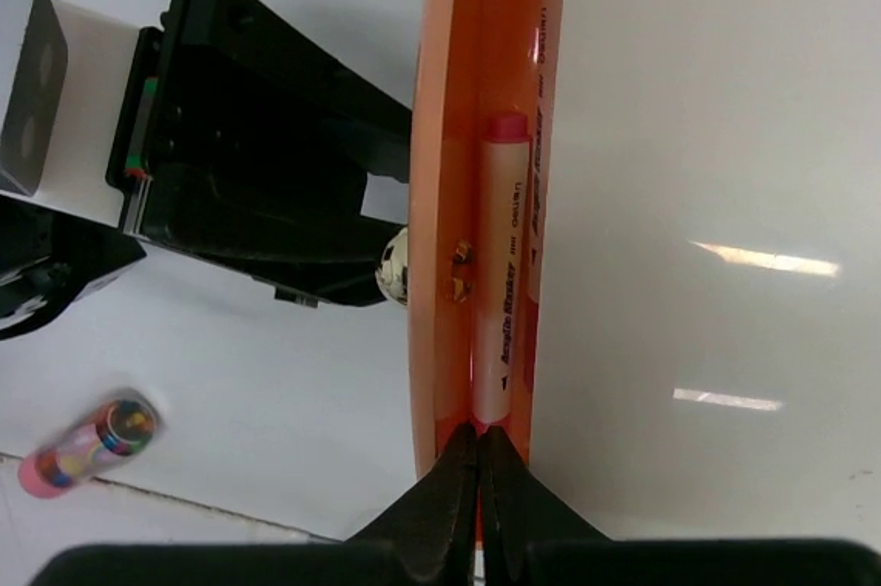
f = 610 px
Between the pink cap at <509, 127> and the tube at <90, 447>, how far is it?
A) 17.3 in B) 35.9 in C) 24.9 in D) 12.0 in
A
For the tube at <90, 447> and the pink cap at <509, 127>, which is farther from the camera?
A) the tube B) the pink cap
A
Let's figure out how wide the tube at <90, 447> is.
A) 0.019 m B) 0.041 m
B
